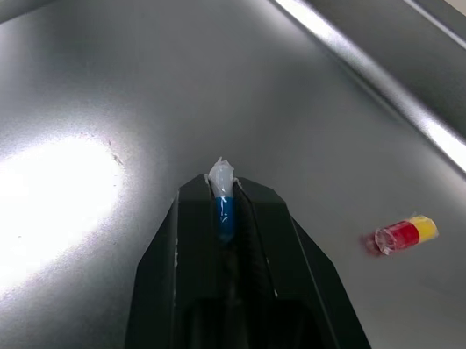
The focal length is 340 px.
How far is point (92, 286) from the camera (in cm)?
8.9
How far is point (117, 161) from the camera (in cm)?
10.4
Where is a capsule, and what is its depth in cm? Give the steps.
Location: (418, 230)
Opposite edges: (376, 244), (434, 223)
Apparent size = √((434 − 376)² + (244 − 223)²) = 62 px
Real size ≈ 2.0 cm
Depth = focal length × real size ÷ apparent size = 340 × 2.0 ÷ 62 = 11.0 cm
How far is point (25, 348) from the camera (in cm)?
8.2
